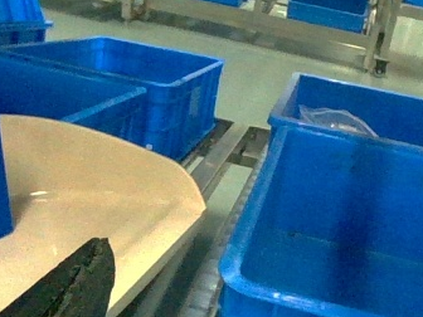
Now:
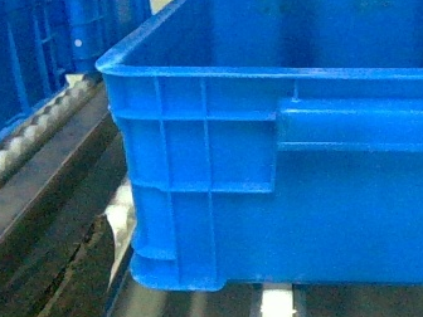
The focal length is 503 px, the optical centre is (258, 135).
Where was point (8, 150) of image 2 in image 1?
hidden
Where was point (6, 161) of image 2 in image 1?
hidden
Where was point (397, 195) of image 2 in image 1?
out of view
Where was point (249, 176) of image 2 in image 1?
out of view
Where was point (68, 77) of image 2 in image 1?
hidden
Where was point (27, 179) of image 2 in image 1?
hidden
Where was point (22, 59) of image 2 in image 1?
hidden
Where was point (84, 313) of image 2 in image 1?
on the gripper
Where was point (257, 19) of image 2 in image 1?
[327, 173]
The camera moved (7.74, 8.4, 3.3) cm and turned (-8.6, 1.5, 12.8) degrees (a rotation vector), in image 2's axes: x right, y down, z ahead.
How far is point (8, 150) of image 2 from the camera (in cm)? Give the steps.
In image 1: hidden, so can't triangulate
Depth by eye ≈ 57.1 cm
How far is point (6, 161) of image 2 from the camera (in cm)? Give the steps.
In image 1: hidden, so can't triangulate
Depth by eye ≈ 55.4 cm
